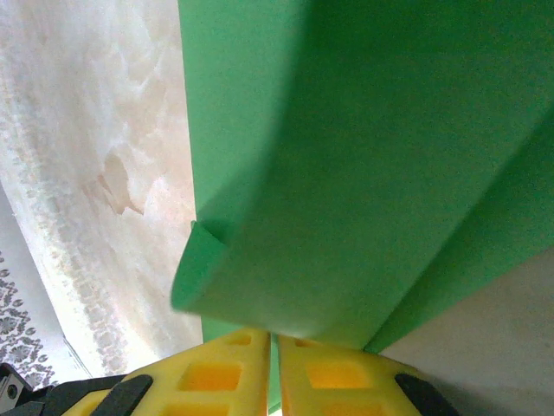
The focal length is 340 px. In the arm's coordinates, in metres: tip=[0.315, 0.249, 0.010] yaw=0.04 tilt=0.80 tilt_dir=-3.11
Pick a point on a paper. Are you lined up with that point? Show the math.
Paper: at (372, 147)
Where the gripper would land, going straight down: (283, 337)
Error right in the image ≈ 0.023 m
Error up in the image ≈ 0.058 m
Image right, in the arm's axes = (cos(yaw), sin(yaw)) = (cos(0.04), sin(0.04)) = (0.999, 0.040)
Image up, in the arm's axes = (-sin(yaw), cos(yaw)) = (-0.040, 0.999)
Move = error right × image right + error up × image up = 0.023 × (0.999, 0.040) + 0.058 × (-0.040, 0.999) = (0.021, 0.059) m
Target = tip + move = (0.315, 0.249) + (0.021, 0.059) = (0.336, 0.308) m
Length of the move = √(0.021² + 0.059²) = 0.063 m
Lined up (within 0.02 m)? 0.063 ≥ 0.02, so no
